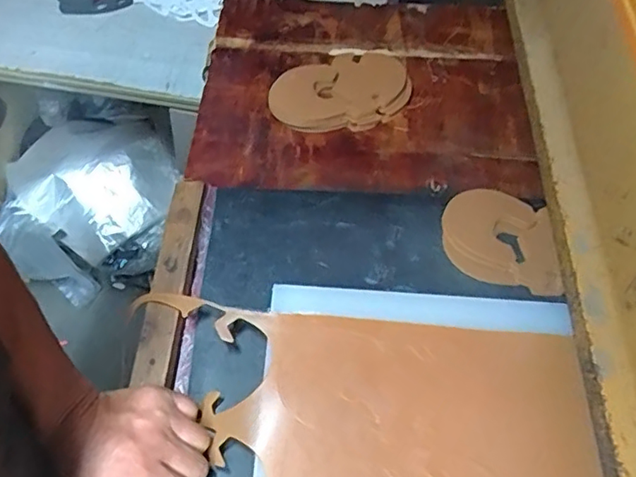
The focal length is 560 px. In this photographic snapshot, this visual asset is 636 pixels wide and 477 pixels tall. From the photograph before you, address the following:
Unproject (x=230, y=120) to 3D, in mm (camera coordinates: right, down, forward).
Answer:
(-111, -150, 701)

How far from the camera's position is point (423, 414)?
1.569ft

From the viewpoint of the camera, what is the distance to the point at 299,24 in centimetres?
80.4

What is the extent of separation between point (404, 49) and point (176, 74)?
38.4cm

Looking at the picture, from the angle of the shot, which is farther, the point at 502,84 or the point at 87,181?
the point at 87,181

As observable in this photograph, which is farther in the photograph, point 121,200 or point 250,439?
point 121,200

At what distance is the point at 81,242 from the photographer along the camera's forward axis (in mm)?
1279

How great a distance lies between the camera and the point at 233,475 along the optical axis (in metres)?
0.474

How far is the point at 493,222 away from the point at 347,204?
15.9 cm

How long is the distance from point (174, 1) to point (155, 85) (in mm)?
208

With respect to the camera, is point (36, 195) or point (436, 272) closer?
point (436, 272)

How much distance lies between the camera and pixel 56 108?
1269mm

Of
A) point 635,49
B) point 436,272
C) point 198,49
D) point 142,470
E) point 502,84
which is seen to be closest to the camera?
point 142,470

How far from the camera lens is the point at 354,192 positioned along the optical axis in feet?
2.118

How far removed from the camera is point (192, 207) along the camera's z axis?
0.600 metres

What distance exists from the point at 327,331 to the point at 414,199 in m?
0.202

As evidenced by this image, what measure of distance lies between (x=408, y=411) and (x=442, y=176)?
0.290 m

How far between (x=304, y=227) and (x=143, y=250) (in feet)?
2.576

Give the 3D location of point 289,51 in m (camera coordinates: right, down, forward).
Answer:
(-0.040, -0.257, 0.766)

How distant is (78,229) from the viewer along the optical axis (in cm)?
126.8

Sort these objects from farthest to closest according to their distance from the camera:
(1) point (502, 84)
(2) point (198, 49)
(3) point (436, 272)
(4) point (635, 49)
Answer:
1. (2) point (198, 49)
2. (1) point (502, 84)
3. (3) point (436, 272)
4. (4) point (635, 49)

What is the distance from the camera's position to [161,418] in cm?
44.4

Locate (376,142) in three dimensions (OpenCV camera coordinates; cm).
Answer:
(7.2, -11.7, 68.8)
